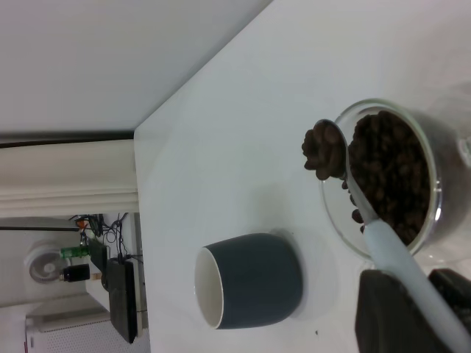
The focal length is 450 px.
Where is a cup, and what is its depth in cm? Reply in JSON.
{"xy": [247, 275], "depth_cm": 40.6}
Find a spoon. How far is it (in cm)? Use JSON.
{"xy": [440, 321], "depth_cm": 11.3}
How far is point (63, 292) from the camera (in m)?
2.956
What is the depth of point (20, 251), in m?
2.831
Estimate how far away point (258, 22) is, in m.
0.485
